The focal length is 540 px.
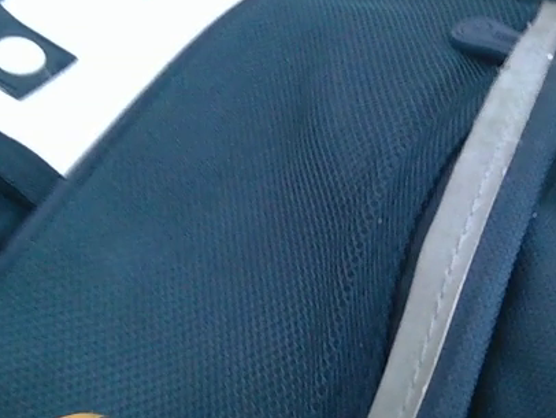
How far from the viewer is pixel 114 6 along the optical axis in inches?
7.83

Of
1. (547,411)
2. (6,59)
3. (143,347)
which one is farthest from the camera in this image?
(6,59)

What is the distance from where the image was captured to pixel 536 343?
8.0cm

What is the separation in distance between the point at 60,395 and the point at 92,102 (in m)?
0.094

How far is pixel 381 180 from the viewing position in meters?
0.132

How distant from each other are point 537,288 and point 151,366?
3.13 inches

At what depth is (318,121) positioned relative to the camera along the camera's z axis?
15.2 cm

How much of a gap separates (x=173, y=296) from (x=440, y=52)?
0.316ft

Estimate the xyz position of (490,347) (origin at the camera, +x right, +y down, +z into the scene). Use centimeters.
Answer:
(3.5, 2.3, 8.4)

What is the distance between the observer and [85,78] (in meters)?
0.180

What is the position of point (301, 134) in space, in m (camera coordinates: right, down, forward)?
(0.007, -0.021, 0.152)

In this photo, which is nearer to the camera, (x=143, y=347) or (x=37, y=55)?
(x=143, y=347)

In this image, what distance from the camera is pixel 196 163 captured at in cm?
14.6

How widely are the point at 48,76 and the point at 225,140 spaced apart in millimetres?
68

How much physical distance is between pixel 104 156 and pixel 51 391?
0.209 ft

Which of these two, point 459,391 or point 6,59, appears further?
point 6,59

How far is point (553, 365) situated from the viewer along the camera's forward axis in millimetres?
75

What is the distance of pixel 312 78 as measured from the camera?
16.2cm

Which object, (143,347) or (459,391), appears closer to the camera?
(459,391)

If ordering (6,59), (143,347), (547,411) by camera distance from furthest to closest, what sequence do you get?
(6,59) > (143,347) > (547,411)

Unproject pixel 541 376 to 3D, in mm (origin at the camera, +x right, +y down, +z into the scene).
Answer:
(39, 25, 76)

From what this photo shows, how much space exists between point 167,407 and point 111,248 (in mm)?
44

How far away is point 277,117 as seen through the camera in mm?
156
